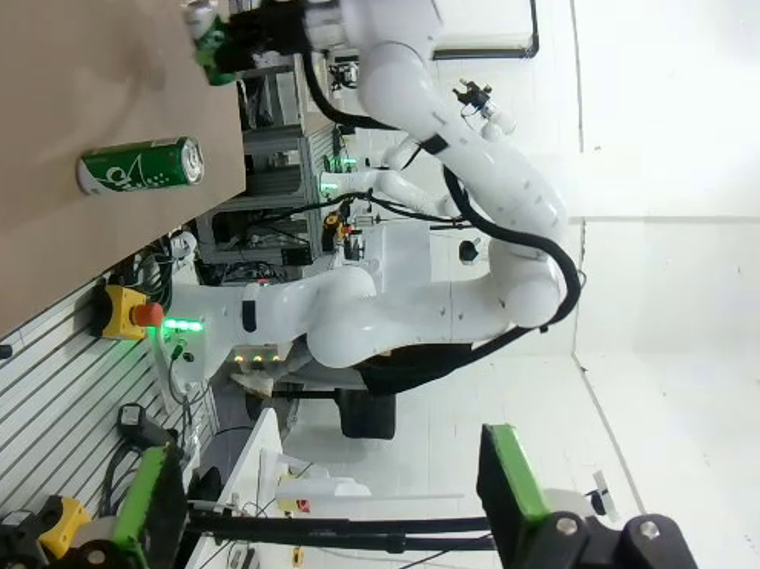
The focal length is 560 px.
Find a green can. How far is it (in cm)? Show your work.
Location: (142, 166)
Endpoints: (137, 143), (142, 189)
Size in the image = √((142 − 137)² + (189 − 143)²) = 46 px
Physical size ≈ 4.9 cm
Depth = focal length × physical size ÷ size in the image = 560 × 4.9 ÷ 46 = 59.7 cm
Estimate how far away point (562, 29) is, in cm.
356.1
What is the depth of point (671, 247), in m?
3.87
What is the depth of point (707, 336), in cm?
401.9
